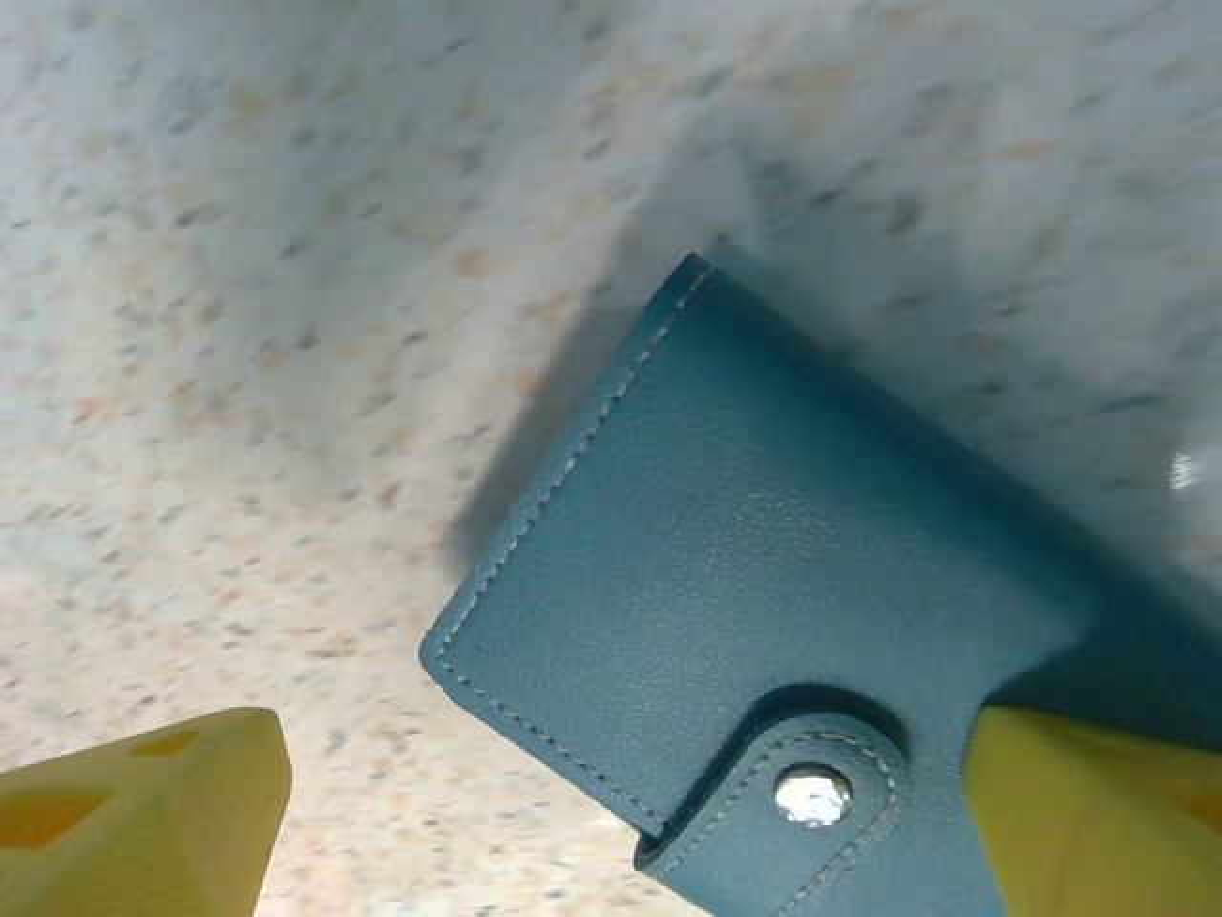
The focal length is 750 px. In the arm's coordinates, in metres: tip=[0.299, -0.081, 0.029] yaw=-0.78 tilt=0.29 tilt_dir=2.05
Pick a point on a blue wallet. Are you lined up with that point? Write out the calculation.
Blue wallet: at (764, 574)
Spot straight below the gripper: (632, 723)
Error right in the picture ≈ 0.015 m
Error up in the picture ≈ 0.022 m
Picture right, in the arm's axes = (cos(yaw), sin(yaw)) = (cos(-0.78), sin(-0.78)) = (0.711, -0.703)
Picture up, in the arm's axes = (-sin(yaw), cos(yaw)) = (0.703, 0.711)
Move = error right × picture right + error up × picture up = 0.015 × (0.711, -0.703) + 0.022 × (0.703, 0.711) = (0.026, 0.005) m
Goal = tip + move = (0.299, -0.081) + (0.026, 0.005) = (0.325, -0.076) m
Length of the move = √(0.026² + 0.005²) = 0.026 m
Lined up (within 0.02 m)? 0.026 ≥ 0.02, so no
